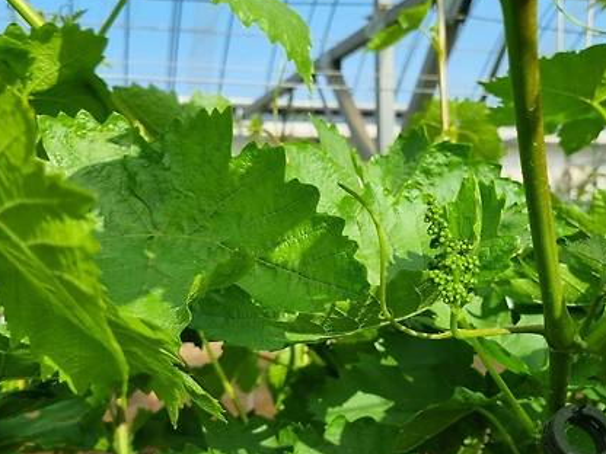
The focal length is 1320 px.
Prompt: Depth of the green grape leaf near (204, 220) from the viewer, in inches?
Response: It's about 19 in away.

